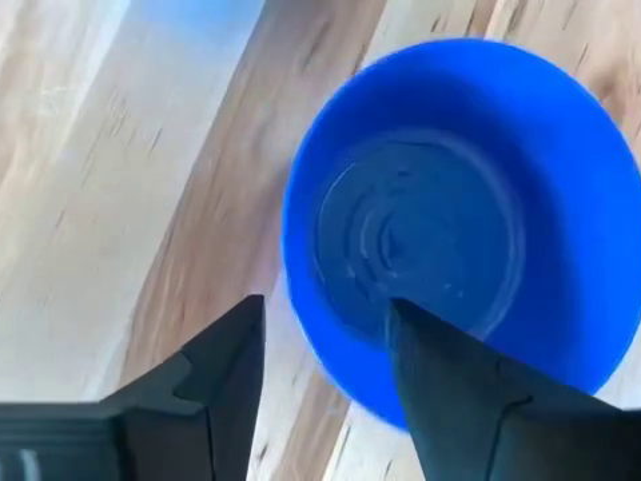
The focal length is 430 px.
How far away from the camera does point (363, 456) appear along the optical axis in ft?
0.546

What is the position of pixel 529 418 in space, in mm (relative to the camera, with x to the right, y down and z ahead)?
(27, 23, 56)

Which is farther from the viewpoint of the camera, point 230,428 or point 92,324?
point 92,324

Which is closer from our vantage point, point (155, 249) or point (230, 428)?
point (230, 428)

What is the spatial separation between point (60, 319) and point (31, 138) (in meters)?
0.064

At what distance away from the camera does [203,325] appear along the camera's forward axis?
0.155 m

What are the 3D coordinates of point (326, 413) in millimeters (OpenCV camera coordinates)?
(2, 66, 164)

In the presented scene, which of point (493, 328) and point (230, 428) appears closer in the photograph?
point (230, 428)

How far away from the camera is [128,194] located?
0.150 m

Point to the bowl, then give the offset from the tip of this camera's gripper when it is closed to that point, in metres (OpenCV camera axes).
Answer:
(478,229), offset (0.057, -0.024, 0.060)

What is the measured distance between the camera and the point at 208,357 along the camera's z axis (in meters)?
0.069

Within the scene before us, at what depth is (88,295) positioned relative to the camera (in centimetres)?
14.6

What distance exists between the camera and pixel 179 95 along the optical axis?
15.5 centimetres

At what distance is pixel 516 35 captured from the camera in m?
0.187

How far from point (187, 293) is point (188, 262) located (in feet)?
0.037

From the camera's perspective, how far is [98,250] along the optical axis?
0.148 metres

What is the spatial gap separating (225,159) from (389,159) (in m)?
0.060

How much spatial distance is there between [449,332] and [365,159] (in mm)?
86
